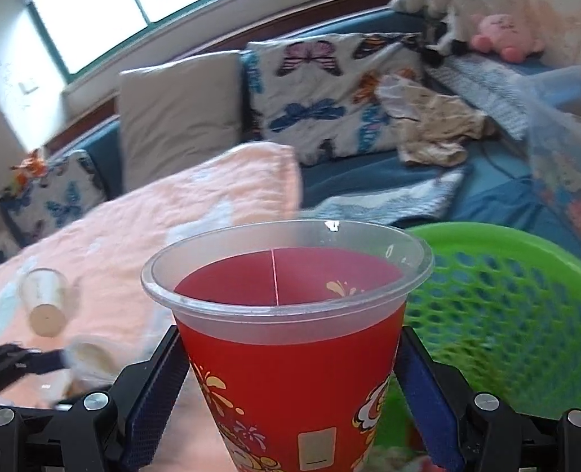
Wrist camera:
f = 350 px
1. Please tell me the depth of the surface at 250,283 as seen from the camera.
13.2 cm
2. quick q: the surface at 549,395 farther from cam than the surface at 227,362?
yes
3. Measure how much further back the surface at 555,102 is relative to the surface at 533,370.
27.0 cm
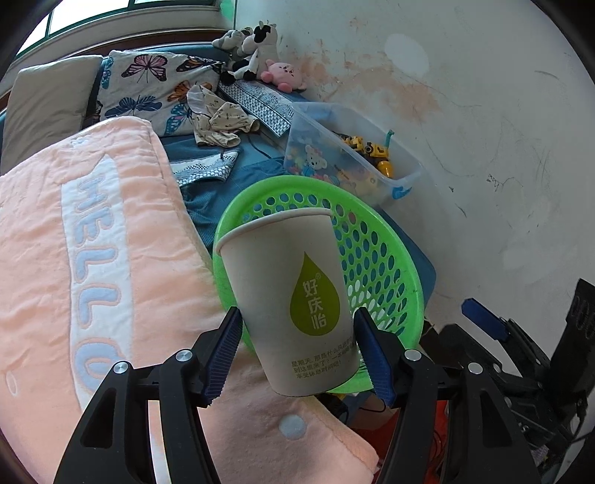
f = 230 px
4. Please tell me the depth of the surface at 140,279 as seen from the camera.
17.2 cm
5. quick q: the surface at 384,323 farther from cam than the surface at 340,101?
no
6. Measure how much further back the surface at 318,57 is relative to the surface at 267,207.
44.9 cm
